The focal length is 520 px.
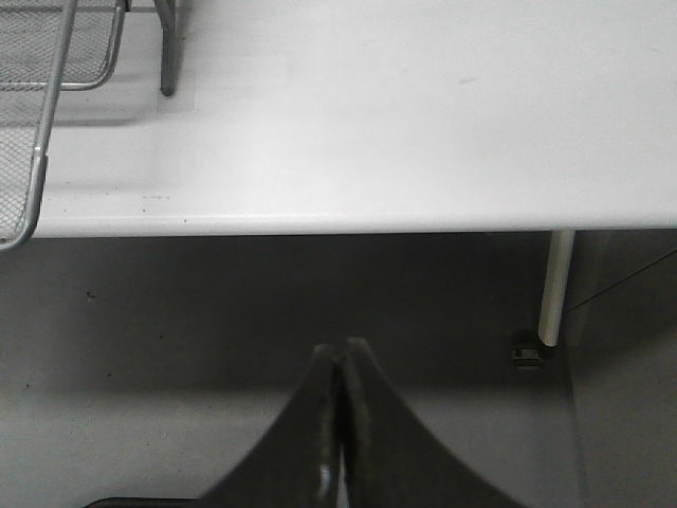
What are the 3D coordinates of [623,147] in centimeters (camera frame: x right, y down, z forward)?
(22.0, -7.5, 40.9)

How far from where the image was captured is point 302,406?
0.278 ft

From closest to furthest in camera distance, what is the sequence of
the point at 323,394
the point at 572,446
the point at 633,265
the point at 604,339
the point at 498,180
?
1. the point at 323,394
2. the point at 498,180
3. the point at 633,265
4. the point at 604,339
5. the point at 572,446

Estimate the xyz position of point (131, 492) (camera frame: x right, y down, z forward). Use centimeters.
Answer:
(-37.2, 44.1, 92.2)

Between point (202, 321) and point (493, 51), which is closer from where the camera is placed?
point (493, 51)

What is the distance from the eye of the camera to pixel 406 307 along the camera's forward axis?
3.401 feet

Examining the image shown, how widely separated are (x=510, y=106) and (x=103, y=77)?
0.31 metres

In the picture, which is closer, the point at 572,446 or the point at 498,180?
the point at 498,180

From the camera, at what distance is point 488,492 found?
2.39 inches

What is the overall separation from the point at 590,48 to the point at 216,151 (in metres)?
0.33

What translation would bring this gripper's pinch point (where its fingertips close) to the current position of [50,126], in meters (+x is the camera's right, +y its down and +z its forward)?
(-0.161, -0.096, 0.170)

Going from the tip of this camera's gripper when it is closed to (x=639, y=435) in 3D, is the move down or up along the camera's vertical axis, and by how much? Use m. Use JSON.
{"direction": "down", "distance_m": 0.217}

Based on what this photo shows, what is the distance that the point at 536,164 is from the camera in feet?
1.33

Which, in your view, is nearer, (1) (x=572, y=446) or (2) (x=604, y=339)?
(2) (x=604, y=339)

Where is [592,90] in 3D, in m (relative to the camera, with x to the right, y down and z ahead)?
(0.205, -0.125, 0.429)

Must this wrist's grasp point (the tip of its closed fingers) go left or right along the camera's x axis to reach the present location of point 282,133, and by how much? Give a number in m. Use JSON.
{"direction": "left", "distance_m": 0.049}

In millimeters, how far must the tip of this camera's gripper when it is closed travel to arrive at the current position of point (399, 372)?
906

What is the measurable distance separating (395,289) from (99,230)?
2.373 feet

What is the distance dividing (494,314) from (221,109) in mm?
769

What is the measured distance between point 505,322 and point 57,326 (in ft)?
2.87

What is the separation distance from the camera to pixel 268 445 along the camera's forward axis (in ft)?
0.24

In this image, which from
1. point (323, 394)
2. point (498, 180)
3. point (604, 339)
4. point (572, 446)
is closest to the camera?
point (323, 394)

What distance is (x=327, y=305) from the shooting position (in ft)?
3.41

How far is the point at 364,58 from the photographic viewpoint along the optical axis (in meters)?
0.44

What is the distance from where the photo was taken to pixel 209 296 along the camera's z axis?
1047 millimetres

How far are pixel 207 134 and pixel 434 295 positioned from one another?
2.359 ft

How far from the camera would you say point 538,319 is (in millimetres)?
1026
